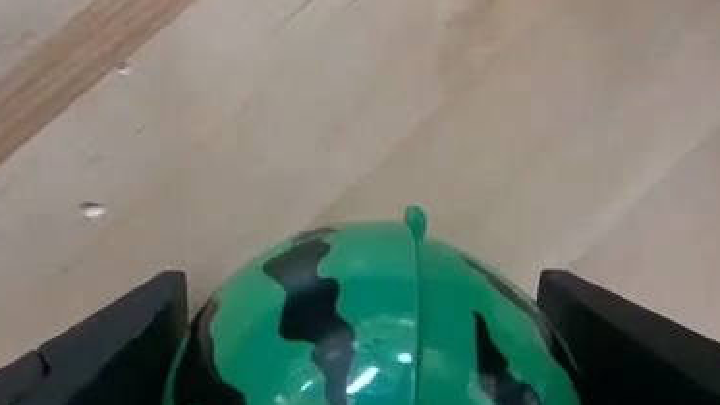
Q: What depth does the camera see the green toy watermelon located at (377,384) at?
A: 67 millimetres
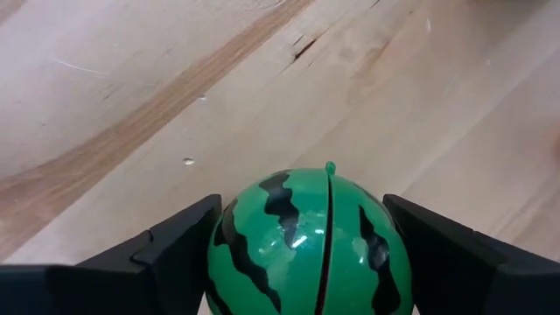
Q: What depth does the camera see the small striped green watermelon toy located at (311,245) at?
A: 66 millimetres
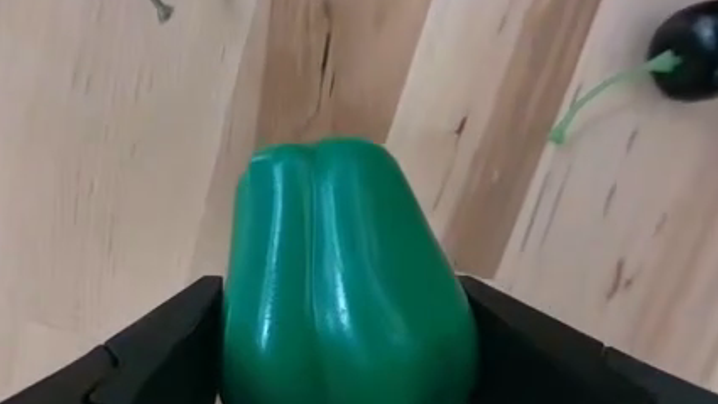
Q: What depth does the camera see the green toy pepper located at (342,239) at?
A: 87 millimetres
